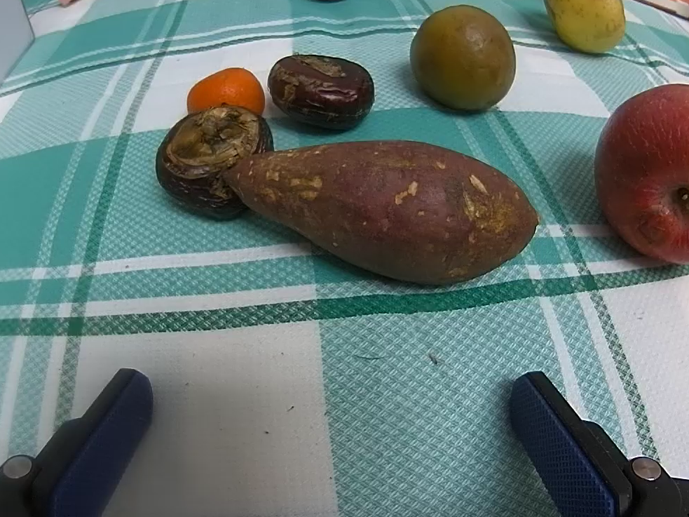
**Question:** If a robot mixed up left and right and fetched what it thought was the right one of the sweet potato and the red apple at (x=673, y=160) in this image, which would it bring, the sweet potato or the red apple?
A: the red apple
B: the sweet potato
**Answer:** B

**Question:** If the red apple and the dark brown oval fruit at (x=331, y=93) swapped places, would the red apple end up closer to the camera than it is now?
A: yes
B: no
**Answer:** B

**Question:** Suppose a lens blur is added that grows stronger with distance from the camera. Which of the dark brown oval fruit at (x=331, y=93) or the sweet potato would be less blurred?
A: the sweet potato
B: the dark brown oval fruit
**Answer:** A

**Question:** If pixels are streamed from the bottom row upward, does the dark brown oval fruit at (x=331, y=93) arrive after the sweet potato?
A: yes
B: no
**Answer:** A

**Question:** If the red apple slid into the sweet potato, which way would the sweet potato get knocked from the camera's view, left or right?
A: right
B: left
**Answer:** B

